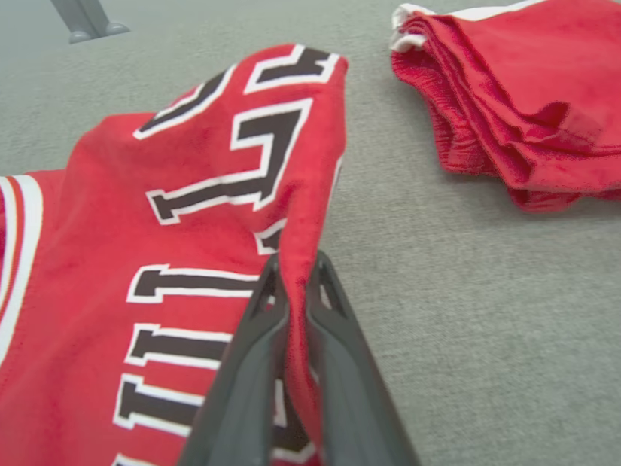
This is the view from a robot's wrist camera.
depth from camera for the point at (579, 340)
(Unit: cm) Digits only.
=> 15.9
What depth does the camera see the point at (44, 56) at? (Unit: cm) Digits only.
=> 30.6
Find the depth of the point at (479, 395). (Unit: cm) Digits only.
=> 15.1
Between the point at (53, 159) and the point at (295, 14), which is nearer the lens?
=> point at (53, 159)
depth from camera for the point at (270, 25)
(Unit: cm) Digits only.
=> 29.5
